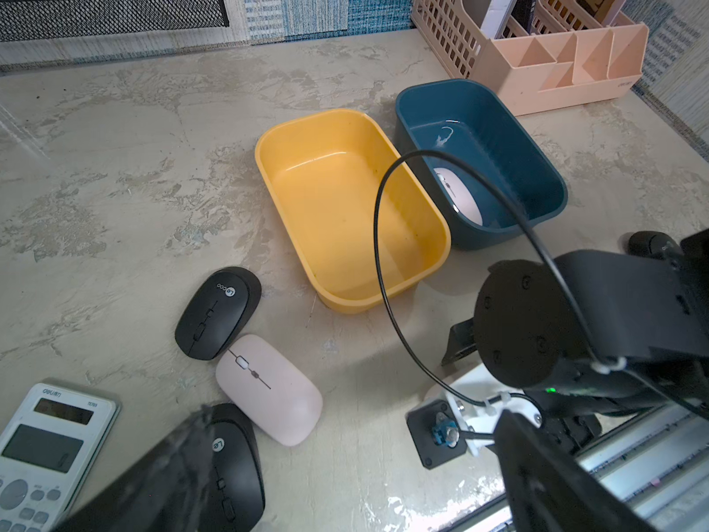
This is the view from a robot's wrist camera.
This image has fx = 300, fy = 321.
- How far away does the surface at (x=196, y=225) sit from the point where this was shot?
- 37.2cm
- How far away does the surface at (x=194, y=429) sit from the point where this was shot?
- 8.9cm
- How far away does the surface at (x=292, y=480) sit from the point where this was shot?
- 27.4cm
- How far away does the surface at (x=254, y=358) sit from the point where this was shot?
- 29.6cm
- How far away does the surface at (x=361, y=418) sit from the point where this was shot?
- 29.8cm
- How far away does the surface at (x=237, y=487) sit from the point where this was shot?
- 24.9cm
